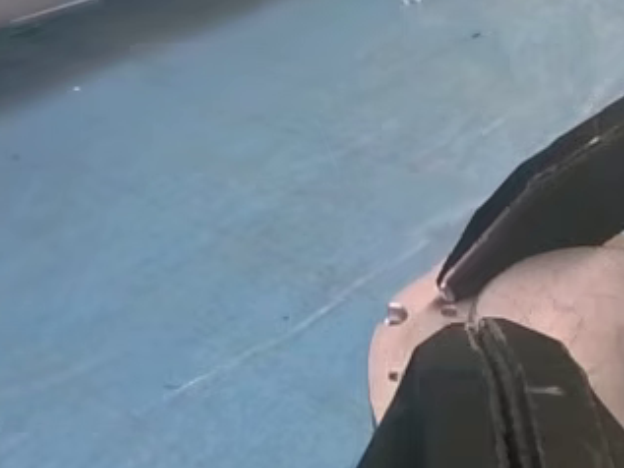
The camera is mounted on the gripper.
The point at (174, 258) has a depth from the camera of 26.4 centimeters.
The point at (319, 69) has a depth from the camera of 39.7 centimeters.
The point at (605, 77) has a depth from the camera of 35.5 centimeters.
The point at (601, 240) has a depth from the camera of 16.2 centimeters.
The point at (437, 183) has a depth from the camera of 28.6 centimeters.
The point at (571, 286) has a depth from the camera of 14.8 centimeters.
